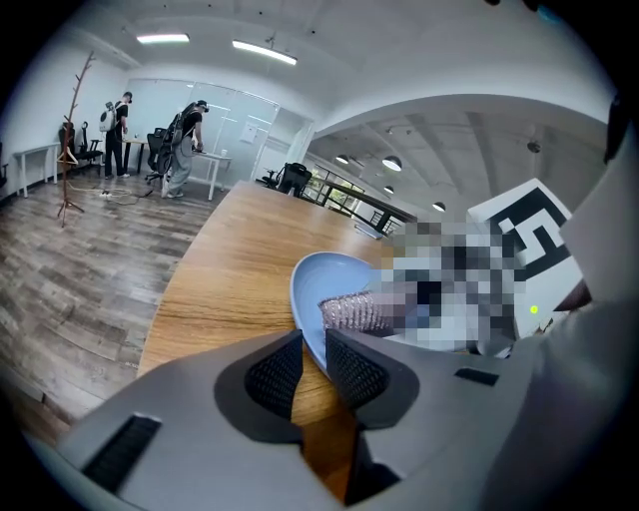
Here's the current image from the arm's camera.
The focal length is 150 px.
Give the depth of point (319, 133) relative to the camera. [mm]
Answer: Roughly 3116 mm.
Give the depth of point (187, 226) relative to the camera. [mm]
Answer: Roughly 1347 mm.
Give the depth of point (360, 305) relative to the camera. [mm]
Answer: Roughly 115 mm.
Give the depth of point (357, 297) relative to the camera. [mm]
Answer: Roughly 115 mm.
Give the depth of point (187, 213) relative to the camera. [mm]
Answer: Roughly 1562 mm.
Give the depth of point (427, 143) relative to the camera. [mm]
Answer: Roughly 2816 mm.
